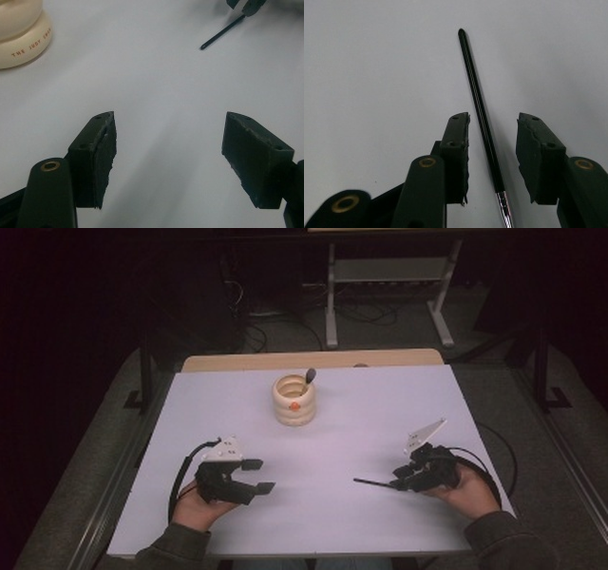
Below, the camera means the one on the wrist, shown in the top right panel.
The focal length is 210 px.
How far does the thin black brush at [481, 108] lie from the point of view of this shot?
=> 133 millimeters
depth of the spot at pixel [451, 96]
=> 142 millimeters
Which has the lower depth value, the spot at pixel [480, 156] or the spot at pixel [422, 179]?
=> the spot at pixel [422, 179]
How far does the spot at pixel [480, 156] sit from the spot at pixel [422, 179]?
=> 70 millimeters
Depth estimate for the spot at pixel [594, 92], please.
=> 121 millimeters
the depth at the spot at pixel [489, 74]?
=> 141 millimeters
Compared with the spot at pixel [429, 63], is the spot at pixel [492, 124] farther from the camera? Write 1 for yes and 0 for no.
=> 0
